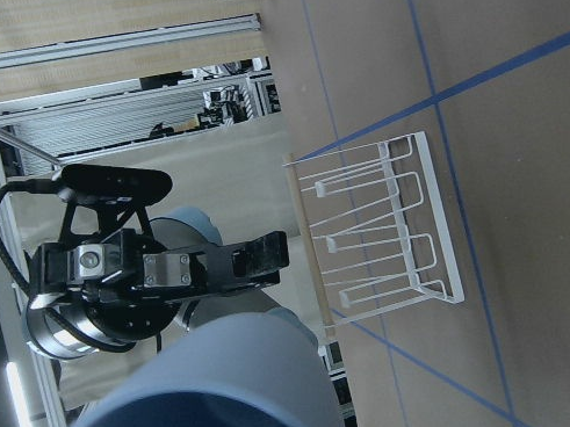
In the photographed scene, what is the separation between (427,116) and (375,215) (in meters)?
0.286

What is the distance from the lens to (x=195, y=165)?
186.3 cm

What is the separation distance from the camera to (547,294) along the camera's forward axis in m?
0.524

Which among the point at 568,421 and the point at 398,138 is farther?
the point at 398,138

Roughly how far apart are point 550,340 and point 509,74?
0.884ft

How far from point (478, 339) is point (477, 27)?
0.386 m

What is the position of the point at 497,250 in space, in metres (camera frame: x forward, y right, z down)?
(0.591, 0.236, 0.041)

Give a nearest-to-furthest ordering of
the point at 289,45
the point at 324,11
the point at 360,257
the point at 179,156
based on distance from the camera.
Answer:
1. the point at 324,11
2. the point at 360,257
3. the point at 289,45
4. the point at 179,156

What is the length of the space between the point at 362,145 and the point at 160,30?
2.233ft

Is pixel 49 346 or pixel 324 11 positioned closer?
pixel 49 346

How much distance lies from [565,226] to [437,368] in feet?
1.401

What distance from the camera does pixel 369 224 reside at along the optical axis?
962mm

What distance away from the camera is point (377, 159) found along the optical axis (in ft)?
2.544

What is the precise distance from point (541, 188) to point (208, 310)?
322mm

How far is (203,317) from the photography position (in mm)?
420

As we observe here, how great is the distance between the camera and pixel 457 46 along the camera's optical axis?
564 mm

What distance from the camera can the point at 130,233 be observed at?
32.5 cm

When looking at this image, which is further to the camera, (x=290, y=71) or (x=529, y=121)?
(x=290, y=71)

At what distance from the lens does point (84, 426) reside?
16.1 cm

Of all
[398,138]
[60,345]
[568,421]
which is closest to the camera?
[60,345]

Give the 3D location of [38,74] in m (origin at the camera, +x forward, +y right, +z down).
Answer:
(1.683, -0.772, -0.436)

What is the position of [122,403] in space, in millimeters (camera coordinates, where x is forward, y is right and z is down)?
(159, -47, 55)

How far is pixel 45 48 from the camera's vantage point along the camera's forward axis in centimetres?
126.9
